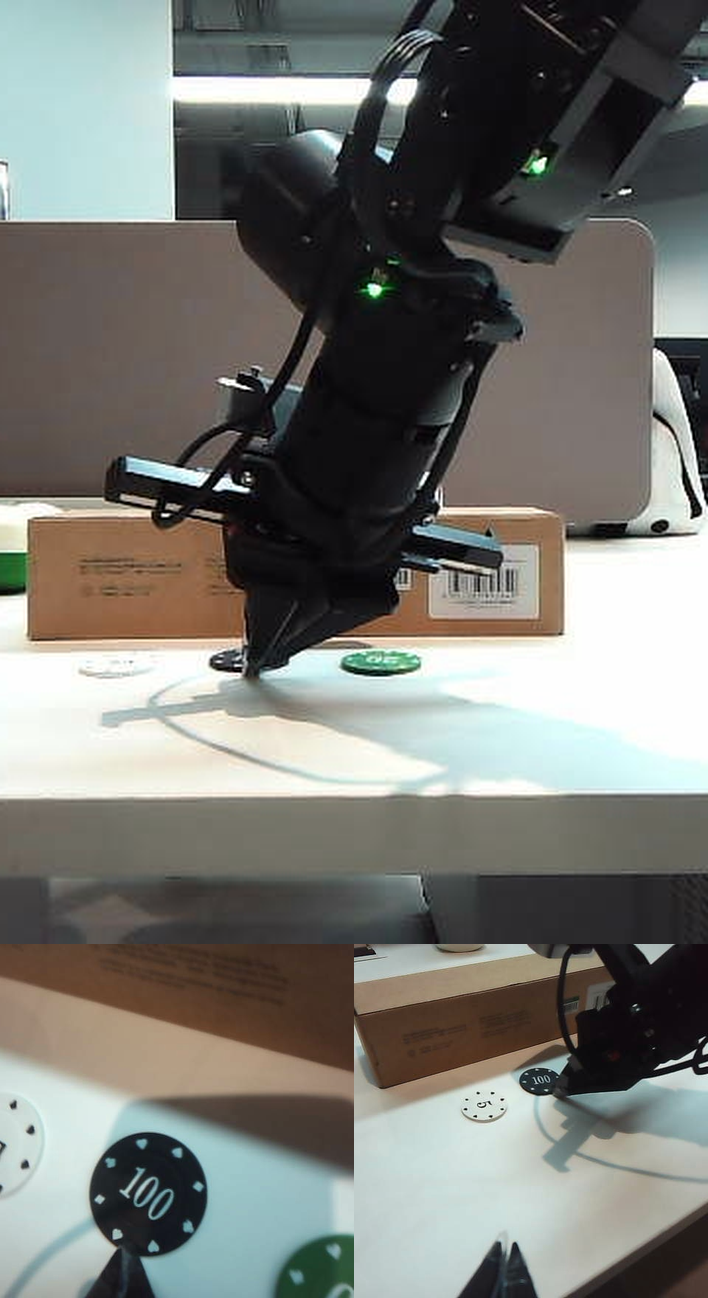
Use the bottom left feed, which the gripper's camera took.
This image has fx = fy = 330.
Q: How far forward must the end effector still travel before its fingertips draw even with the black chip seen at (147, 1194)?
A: 0.018 meters
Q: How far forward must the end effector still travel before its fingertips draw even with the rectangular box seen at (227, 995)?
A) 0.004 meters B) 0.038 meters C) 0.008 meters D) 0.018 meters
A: B
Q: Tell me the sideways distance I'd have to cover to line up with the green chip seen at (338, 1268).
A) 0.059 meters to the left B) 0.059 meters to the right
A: B
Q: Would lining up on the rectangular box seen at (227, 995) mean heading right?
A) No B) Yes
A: B
